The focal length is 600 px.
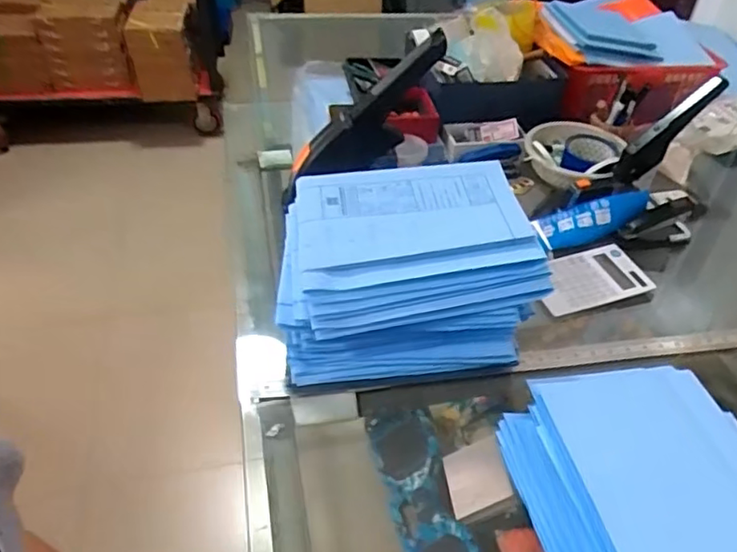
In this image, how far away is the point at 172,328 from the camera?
2.12m

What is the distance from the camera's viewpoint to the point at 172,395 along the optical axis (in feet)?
7.04

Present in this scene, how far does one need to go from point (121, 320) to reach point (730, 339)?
6.355ft

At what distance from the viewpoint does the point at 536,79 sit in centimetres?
120.3

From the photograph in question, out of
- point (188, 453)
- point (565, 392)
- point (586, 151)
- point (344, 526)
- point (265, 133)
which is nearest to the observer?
point (565, 392)

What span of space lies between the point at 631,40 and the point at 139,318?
1.76 m

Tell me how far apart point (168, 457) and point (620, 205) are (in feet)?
5.72

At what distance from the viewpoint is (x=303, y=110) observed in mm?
1257

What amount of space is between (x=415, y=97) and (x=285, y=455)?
73.8 centimetres

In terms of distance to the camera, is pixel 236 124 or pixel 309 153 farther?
pixel 236 124

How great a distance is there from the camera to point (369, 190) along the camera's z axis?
2.687 ft

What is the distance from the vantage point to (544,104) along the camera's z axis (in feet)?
3.95

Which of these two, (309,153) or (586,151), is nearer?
(309,153)

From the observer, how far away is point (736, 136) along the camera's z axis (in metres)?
1.11

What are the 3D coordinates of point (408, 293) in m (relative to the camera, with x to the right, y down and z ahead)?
(0.048, 0.021, 0.722)

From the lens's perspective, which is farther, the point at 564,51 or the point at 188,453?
the point at 188,453

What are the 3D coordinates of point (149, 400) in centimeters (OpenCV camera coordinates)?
(-76.1, 43.7, 216.6)

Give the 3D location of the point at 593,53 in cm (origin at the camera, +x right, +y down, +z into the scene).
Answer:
(45.3, -45.0, 119.3)

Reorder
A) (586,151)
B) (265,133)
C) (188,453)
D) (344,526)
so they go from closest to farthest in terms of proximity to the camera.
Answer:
(586,151) < (265,133) < (344,526) < (188,453)

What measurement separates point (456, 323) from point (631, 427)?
0.773 ft

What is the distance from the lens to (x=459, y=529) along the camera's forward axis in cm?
139.6

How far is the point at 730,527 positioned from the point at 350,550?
1.05 m

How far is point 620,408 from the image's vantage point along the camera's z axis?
0.69 meters
